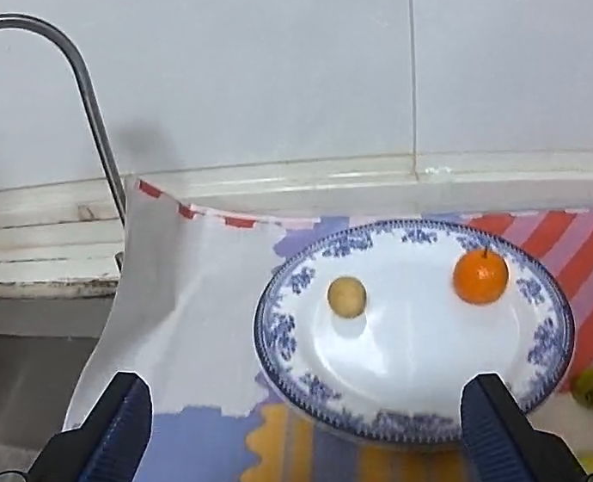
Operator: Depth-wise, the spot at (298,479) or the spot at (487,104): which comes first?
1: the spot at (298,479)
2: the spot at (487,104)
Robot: 1: the spot at (298,479)
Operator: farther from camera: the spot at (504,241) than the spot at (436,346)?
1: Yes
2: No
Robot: 1: Yes
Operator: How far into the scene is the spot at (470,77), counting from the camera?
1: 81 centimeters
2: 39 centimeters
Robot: 2: 39 centimeters
